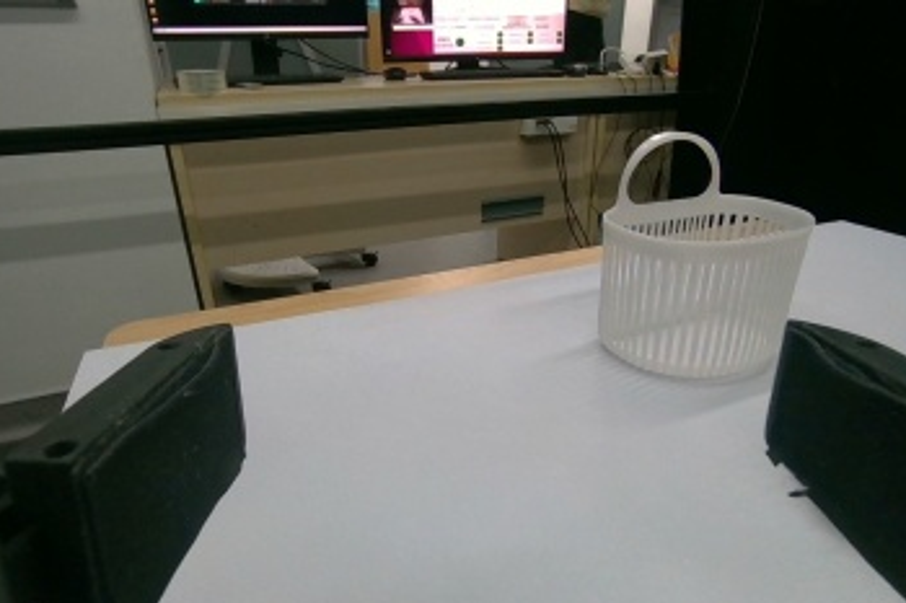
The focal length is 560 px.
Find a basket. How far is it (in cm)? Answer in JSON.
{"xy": [702, 252], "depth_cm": 31.3}
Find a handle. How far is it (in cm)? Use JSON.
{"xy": [666, 135], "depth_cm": 37.2}
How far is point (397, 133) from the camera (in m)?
1.458
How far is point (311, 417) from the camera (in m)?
0.330
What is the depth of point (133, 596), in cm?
6.3
